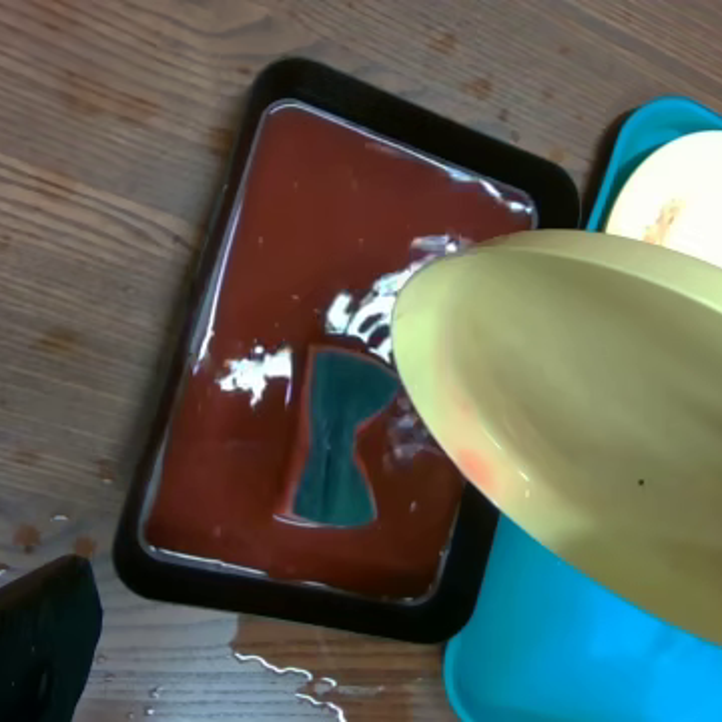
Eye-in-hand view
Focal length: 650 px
> Say right or left: where are the gripper jaws relative to the blue plate at <562, 654> in the photo?
left
> From the camera's view, compared with the blue plate at <562, 654>, is the black tray at <424, 620> right or left?
left
> If we drive the gripper forward 10 in, do the fingertips go past the point where they'd be even with the blue plate at <562, 654>? Return a boolean.
true
